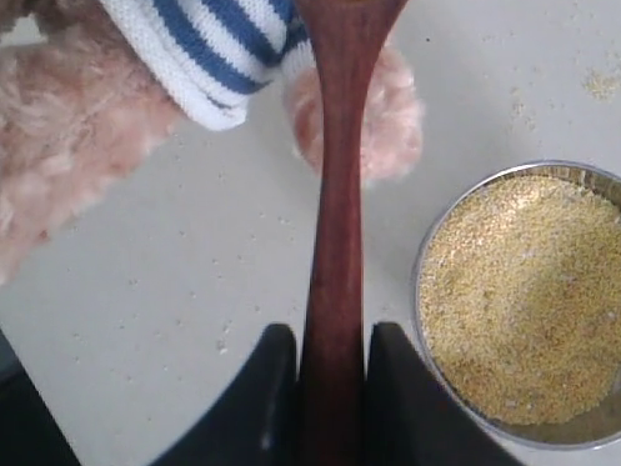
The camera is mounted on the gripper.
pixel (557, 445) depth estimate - 11.5 inches
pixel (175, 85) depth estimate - 8.5 inches
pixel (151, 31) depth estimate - 8.2 inches
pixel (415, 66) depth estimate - 14.9 inches
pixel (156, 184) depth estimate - 14.9 inches
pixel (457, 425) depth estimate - 3.2 inches
